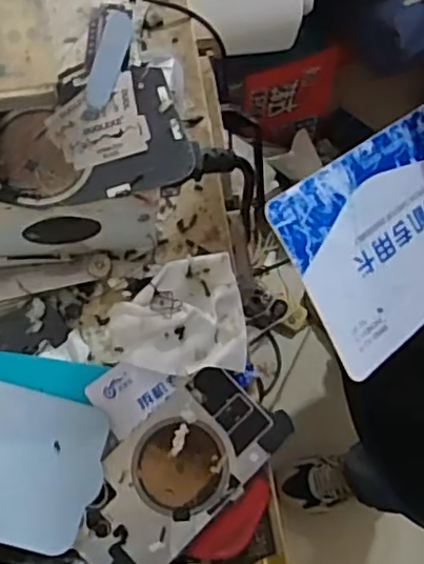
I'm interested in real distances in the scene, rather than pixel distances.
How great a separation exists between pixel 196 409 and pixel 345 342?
203 millimetres

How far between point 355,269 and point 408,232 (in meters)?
0.027

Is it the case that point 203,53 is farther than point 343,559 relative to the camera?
No

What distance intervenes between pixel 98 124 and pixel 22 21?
60 mm

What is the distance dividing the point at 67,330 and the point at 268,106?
103.9 cm

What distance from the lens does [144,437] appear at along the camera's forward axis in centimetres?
35.6

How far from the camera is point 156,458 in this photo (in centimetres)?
35.4

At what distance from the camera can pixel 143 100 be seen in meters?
0.320

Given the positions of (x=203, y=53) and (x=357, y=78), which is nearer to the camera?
(x=203, y=53)

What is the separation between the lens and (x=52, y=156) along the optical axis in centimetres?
31.5

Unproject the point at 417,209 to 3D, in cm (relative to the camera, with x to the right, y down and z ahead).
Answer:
(6.3, -2.2, 19.7)

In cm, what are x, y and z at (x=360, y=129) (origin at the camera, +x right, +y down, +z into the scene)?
(37.8, -38.6, 163.9)

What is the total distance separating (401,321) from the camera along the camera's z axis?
0.182 meters

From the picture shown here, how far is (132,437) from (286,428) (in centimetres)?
8.9

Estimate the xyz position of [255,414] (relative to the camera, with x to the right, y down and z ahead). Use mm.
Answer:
(25, 76, 366)

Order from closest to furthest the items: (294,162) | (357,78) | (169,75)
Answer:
(169,75), (294,162), (357,78)

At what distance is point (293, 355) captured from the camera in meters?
1.448

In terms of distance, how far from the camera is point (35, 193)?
311 millimetres

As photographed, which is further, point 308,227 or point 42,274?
point 42,274

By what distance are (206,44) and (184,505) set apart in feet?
1.102

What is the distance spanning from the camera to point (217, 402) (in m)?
0.364

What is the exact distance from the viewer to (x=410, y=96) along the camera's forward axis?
1.588 metres

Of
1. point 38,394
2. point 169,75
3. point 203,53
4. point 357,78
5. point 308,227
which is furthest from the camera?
point 357,78
